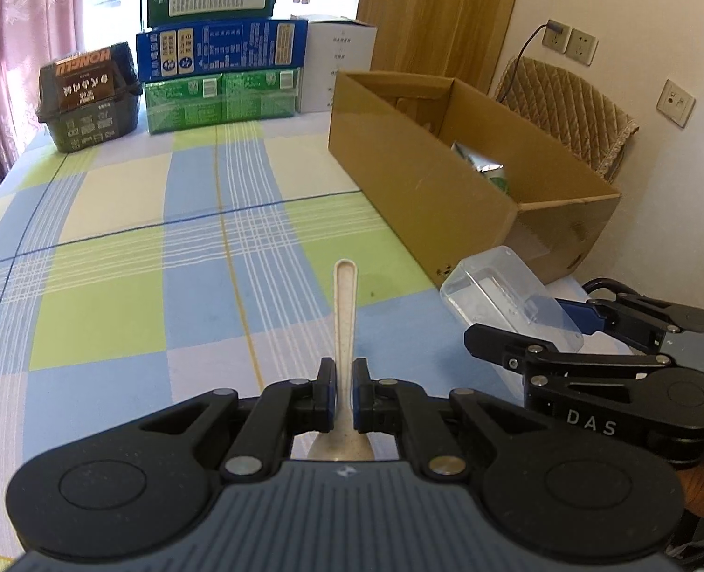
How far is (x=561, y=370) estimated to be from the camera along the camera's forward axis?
0.395 feet

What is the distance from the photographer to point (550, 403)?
105mm

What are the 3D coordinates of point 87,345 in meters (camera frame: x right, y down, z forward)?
(-0.225, 0.052, 0.232)

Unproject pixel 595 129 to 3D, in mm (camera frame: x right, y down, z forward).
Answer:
(558, -353, 591)

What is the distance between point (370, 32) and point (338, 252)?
0.440 m

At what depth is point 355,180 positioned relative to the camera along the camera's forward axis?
43.3cm

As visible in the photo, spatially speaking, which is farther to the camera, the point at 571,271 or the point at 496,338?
the point at 571,271

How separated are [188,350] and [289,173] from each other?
275 mm

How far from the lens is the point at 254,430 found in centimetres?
7.2

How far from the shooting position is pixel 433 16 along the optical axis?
65.9cm

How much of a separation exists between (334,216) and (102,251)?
265 millimetres

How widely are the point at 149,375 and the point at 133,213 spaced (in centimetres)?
22.0

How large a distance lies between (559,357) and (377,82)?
0.437 metres

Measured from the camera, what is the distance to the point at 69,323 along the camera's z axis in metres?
0.240

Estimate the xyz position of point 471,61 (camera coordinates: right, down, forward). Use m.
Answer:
(0.344, -0.639, 0.804)

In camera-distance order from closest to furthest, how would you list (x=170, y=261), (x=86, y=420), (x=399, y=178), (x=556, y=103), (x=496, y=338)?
(x=496, y=338), (x=86, y=420), (x=170, y=261), (x=399, y=178), (x=556, y=103)

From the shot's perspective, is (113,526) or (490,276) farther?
(490,276)

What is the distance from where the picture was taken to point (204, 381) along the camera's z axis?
0.770 feet

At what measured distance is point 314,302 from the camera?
0.989ft

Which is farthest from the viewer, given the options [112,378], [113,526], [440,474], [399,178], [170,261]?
[399,178]

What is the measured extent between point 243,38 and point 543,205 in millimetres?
485

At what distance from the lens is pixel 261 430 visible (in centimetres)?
7.1

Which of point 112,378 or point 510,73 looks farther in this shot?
point 510,73
